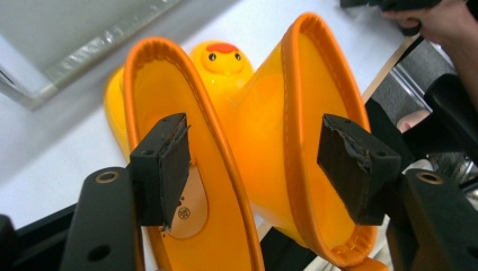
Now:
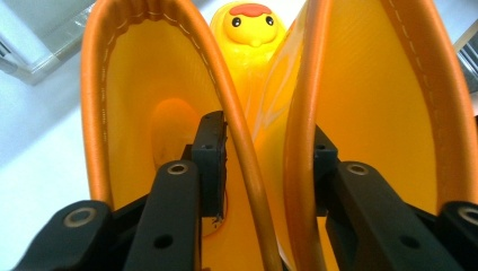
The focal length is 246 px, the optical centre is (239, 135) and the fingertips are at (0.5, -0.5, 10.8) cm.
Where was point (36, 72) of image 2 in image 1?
[37, 99]
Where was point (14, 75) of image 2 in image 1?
[18, 101]
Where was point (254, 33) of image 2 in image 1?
[226, 65]
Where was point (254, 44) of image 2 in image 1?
[226, 74]
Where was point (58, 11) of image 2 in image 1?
[57, 49]
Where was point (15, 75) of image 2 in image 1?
[19, 101]
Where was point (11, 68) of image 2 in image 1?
[18, 95]
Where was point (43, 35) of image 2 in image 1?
[43, 68]
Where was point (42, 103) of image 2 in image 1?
[40, 126]
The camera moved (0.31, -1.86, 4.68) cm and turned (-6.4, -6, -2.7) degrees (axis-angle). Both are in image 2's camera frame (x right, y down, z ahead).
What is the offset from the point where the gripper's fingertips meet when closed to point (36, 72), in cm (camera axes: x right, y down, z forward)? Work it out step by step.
In image 1: (37, 99)
Lens distortion: small
Without the rotation = (37, 99) rotated by (6.4, 6, 2.7) degrees = (75, 66)
Parallax in x = 75 - 36 = 39 px
Pixels from centre = 75 - 239 = -164 px
Depth = (focal length · move right - pixels from centre · move ahead) / parallax = (246 · 0.31 - (-164) · 4.68) / 39 = (76.26 - (-767.52)) / 39 = 843.78 / 39 = 21.6 cm
Right of the camera ≈ -18.0 cm
Down from the camera ≈ -5.6 cm
From the fingertips = (right, down, depth) - fingertips = (-18.0, -5.6, 21.6) - (0.5, -0.5, 10.8) = (-18.5, -5.1, 10.8) cm
Would the fingertips close on that exact spot? no
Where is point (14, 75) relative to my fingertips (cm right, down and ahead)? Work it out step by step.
In image 1: (18, 101)
Lens distortion: small
Without the rotation = (18, 101) rotated by (6.4, 6, 2.7) degrees = (59, 67)
Parallax in x = 59 - 14 = 45 px
Pixels from centre = 59 - 239 = -180 px
Depth = (focal length · move right - pixels from centre · move ahead) / parallax = (246 · 0.31 - (-180) · 4.68) / 45 = (76.26 - (-842.4)) / 45 = 918.66 / 45 = 20.4 cm
Right of the camera ≈ -18.9 cm
Down from the camera ≈ -5.1 cm
From the fingertips = (right, down, depth) - fingertips = (-18.9, -5.1, 20.4) - (0.5, -0.5, 10.8) = (-19.4, -4.6, 9.6) cm
Would the fingertips close on that exact spot? no
